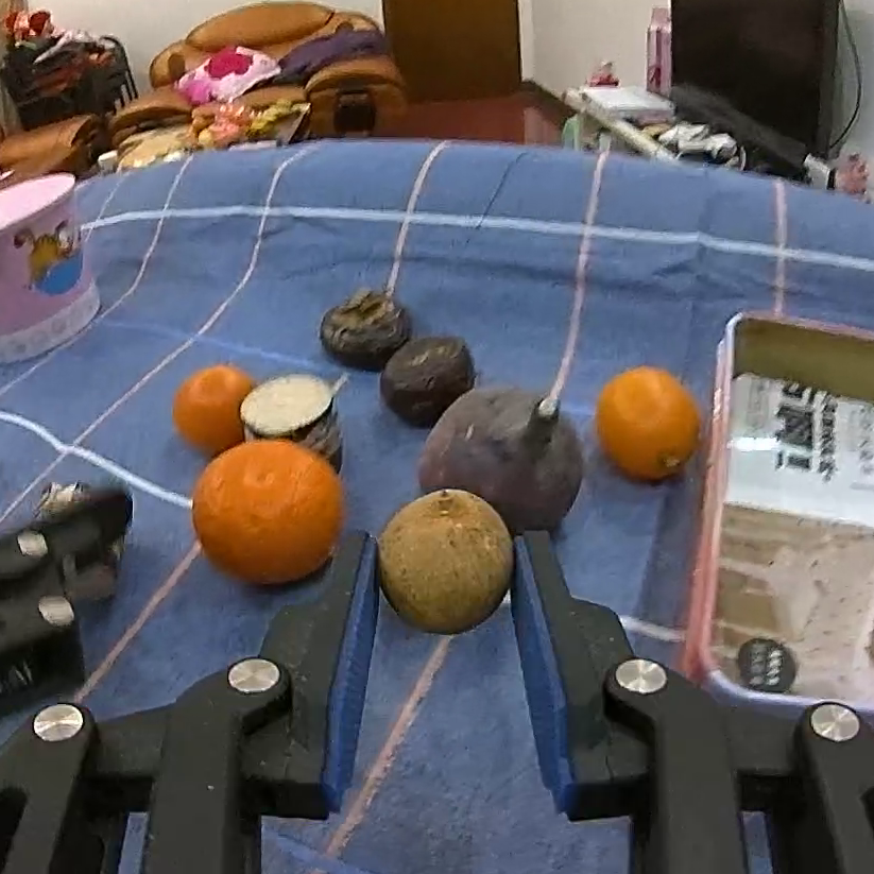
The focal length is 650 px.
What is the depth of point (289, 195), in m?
0.35
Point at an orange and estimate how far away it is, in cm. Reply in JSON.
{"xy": [269, 502], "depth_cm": 17.8}
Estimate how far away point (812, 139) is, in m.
1.25
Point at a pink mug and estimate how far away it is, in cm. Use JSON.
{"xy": [9, 258], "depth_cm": 29.0}
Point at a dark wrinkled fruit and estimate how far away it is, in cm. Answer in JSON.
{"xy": [428, 373], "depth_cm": 24.2}
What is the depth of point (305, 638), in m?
0.09
